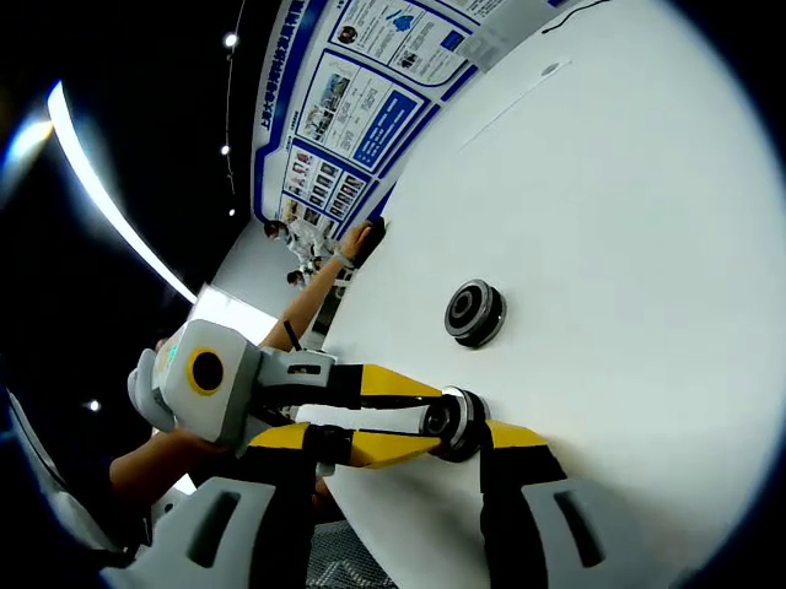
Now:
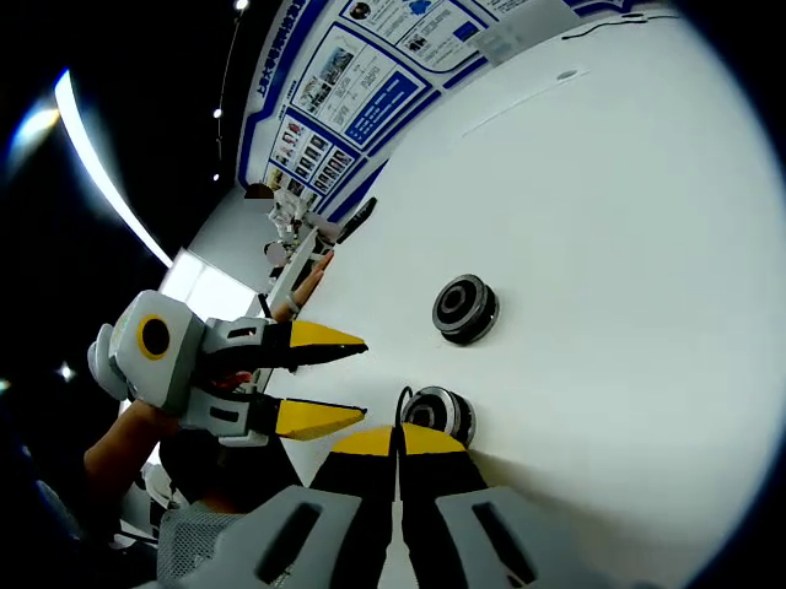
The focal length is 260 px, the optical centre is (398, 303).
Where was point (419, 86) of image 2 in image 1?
[418, 102]
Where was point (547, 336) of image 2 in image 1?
[551, 328]
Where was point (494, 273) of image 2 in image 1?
[499, 275]
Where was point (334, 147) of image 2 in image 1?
[345, 173]
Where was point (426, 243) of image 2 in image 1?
[437, 256]
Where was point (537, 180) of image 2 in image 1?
[532, 180]
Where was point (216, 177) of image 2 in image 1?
[232, 212]
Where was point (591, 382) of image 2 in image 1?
[596, 366]
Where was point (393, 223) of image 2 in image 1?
[406, 241]
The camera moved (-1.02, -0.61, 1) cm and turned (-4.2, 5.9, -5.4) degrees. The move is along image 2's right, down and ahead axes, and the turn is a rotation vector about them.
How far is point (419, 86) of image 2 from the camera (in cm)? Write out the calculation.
Same point in image 1: (418, 102)
Lens distortion: too large to triangulate
Depth ~ 162.7 cm
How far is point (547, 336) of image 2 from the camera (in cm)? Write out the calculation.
Same point in image 1: (551, 328)
Lens distortion: too large to triangulate
Depth ~ 11.6 cm
